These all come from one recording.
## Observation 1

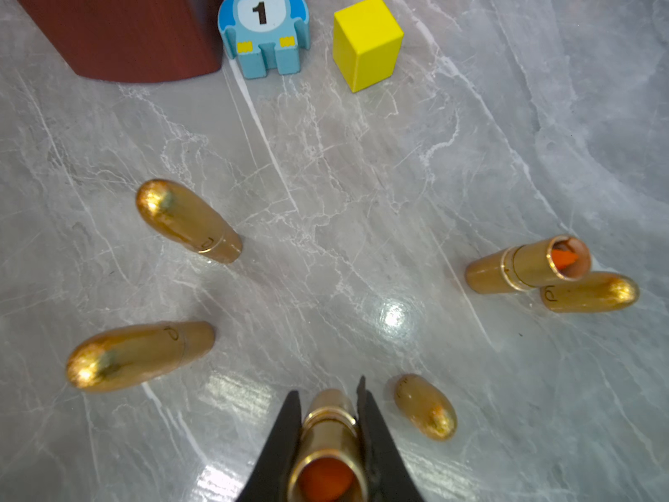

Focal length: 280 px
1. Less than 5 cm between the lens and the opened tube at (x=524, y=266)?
no
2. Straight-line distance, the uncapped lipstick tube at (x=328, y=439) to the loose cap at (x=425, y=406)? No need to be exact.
roughly 7 cm
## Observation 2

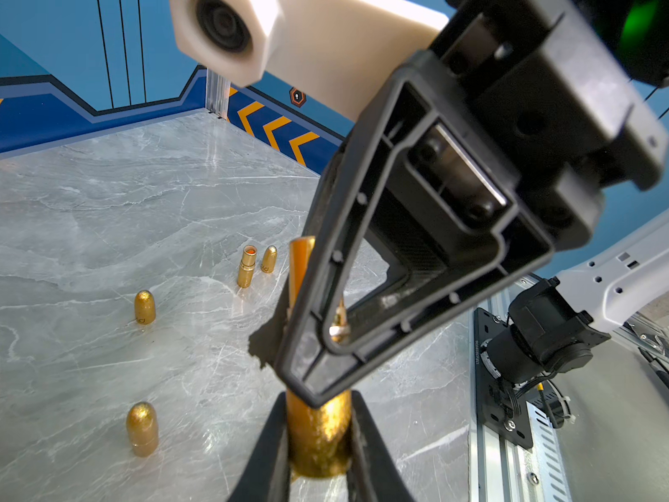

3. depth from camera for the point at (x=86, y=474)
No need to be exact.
roughly 21 cm
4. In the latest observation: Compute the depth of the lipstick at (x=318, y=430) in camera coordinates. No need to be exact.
roughly 7 cm
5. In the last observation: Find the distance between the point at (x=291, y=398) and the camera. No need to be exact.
roughly 8 cm
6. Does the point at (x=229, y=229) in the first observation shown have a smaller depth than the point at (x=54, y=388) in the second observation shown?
yes
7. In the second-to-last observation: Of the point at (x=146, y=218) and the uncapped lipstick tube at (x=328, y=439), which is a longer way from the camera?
the point at (x=146, y=218)
